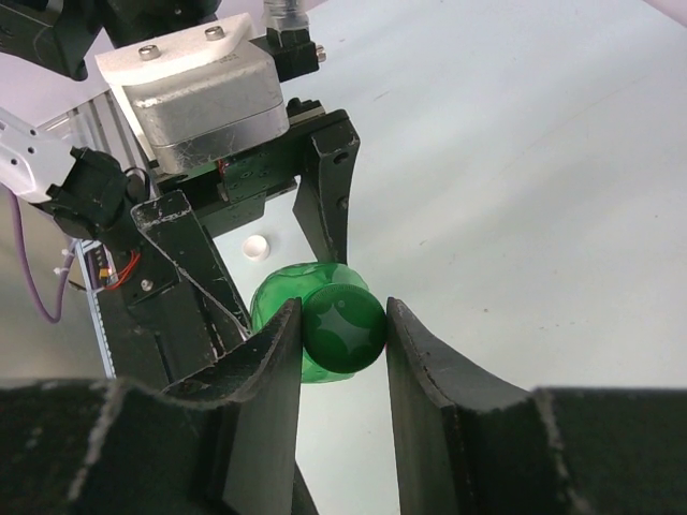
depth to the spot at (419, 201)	51 cm
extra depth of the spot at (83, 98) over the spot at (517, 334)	27 cm
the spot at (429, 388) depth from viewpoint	7 cm
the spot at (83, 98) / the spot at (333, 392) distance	65 cm
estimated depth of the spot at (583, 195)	47 cm
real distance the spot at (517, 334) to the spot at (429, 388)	39 cm
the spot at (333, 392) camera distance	44 cm
